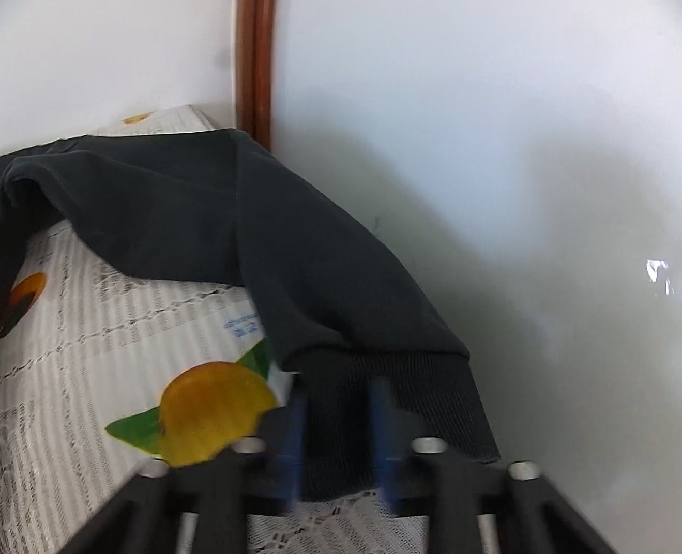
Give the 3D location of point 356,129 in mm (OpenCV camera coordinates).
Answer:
(17, -160, 316)

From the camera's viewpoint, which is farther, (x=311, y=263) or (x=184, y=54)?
(x=184, y=54)

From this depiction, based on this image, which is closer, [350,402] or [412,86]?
[350,402]

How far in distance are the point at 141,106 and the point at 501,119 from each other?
1.666 feet

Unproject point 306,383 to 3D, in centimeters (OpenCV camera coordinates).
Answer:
(-1.2, 3.8, 10.8)

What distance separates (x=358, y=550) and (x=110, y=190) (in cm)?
25.3

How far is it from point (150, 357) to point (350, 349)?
9.6 cm

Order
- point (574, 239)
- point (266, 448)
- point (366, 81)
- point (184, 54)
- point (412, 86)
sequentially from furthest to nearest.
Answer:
point (184, 54), point (366, 81), point (412, 86), point (574, 239), point (266, 448)

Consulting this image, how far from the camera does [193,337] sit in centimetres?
14.0

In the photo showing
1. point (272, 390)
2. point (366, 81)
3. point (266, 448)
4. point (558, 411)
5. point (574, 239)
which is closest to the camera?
point (266, 448)

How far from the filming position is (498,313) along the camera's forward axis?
235 millimetres

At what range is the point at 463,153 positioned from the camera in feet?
0.720

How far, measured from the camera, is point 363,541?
0.285 ft

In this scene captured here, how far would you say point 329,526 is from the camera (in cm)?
9.0

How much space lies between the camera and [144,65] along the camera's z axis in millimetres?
343

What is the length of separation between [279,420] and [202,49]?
1.819ft

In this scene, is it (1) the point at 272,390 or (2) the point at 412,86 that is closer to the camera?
(1) the point at 272,390

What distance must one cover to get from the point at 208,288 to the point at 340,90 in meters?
0.276

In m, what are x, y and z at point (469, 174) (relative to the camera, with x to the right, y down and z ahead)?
(0.098, -0.081, 0.222)

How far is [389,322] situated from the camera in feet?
0.414

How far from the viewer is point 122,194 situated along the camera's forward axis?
0.177 m

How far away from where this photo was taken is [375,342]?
0.393 feet

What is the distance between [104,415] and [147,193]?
0.473ft
